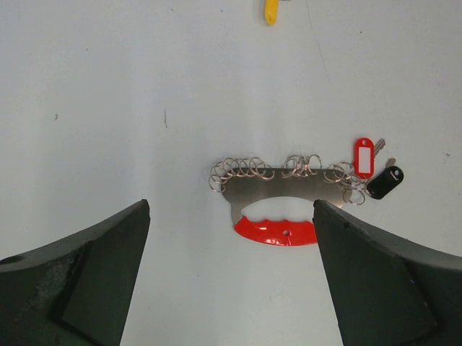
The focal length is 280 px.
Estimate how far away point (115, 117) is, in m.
0.344
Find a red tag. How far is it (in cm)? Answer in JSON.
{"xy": [363, 163], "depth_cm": 32.5}
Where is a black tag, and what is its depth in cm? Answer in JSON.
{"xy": [390, 178], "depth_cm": 32.2}
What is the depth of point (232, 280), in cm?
31.8
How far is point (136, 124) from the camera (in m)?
0.343
